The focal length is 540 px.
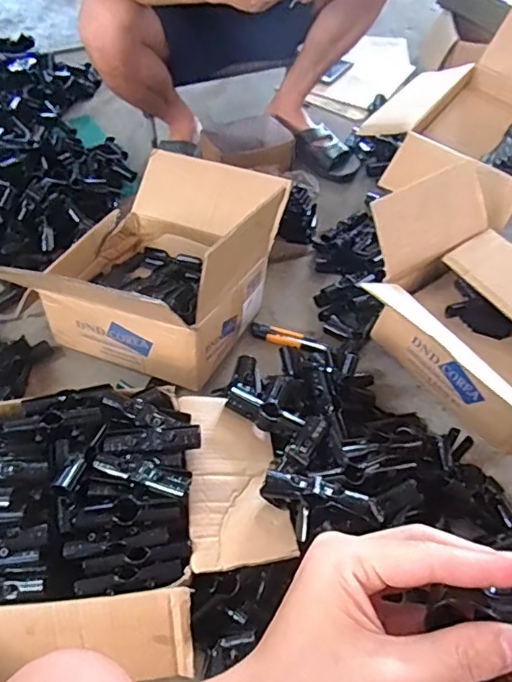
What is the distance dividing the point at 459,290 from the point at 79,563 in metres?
0.822

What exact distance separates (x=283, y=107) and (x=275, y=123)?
82 mm

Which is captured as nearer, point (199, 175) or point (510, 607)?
point (510, 607)

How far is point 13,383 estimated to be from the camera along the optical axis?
910 mm

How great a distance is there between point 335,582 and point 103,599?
0.489m

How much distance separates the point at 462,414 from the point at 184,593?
56.8 centimetres

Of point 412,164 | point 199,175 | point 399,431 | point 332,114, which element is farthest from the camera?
point 332,114

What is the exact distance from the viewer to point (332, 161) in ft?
4.787

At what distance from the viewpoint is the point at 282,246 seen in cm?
125.7

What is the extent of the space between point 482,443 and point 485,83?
95.0 cm

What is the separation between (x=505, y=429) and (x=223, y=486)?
0.486 meters

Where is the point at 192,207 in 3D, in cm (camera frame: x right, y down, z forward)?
(-12.8, -26.3, 109.6)

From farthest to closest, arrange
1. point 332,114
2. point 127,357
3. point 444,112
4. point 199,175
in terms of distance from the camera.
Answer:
point 332,114
point 444,112
point 199,175
point 127,357

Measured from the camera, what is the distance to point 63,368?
0.998m

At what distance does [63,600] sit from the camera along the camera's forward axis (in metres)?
0.614

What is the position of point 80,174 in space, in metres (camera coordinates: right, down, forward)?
(-0.417, -0.389, 1.283)

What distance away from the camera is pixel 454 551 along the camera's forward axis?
0.778ft

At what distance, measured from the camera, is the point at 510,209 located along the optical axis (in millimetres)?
1173

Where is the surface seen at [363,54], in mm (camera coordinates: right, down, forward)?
(353, -946, 1907)

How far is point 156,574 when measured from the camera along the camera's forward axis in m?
0.637

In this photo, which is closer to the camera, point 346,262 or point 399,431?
point 399,431

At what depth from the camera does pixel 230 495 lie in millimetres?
724
